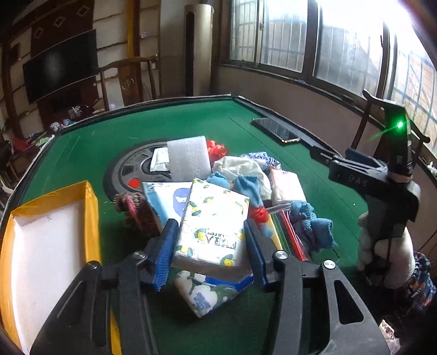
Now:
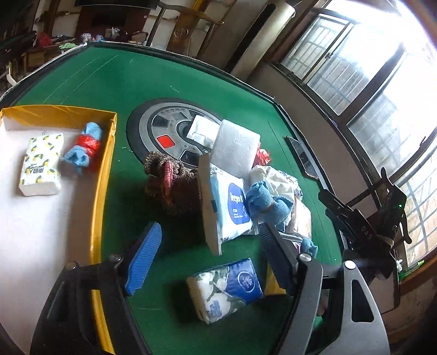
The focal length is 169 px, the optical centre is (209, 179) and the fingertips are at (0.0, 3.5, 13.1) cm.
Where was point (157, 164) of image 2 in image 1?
[122, 202]
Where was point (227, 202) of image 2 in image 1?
[172, 205]
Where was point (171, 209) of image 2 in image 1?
[144, 230]
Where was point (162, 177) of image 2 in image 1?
[129, 209]
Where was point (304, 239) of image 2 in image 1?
[292, 202]
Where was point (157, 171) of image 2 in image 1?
[125, 207]
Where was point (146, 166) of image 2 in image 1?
[116, 207]
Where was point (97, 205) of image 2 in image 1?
[89, 253]
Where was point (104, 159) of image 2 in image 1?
[86, 217]
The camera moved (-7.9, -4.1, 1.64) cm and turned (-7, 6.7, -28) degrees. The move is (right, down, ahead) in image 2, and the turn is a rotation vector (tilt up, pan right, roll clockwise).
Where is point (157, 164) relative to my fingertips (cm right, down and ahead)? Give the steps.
Match in image 1: (122, 202)
Lens distortion: too large to triangulate
Depth by eye ≈ 16.9 cm
Right of the camera ≈ -5.5 cm
Down from the camera ≈ -1.6 cm
From the fingertips = (right, down, depth) − fingertips = (-5.5, -1.6, 16.9) − (0.0, 3.5, 13.1) = (-5.5, -5.1, 3.8) cm
Between the fingers? no
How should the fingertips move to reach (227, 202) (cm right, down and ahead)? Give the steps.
Match in image 1: (172, 205)
Lens distortion: small
Without the rotation = (172, 205) rotated by (7, -6.7, 28) degrees = (148, 160)
Shift in x = 148 − 227 = -79 px
Pixels from centre = 148 − 209 = -61 px
Depth = (focal length × move right − pixels from centre × move ahead) ÷ shift = (169 × (-7.9) − (-61) × 1.64) ÷ (-79) = (-1335.1 − (-100.04)) ÷ (-79) = -1235.06 ÷ (-79) = 15.6 cm
Right of the camera = (x − centre x) × depth ÷ focal length = (227 − 209) × 15.6 ÷ 169 = 1.7 cm
Down from the camera = (y − centre y) × depth ÷ focal length = (202 − 179) × 15.6 ÷ 169 = 2.1 cm
From the fingertips = (right, down, depth) − fingertips = (1.7, 2.1, 15.6) − (0.0, 3.5, 13.1) = (1.7, -1.4, 2.5) cm
Between the fingers? no
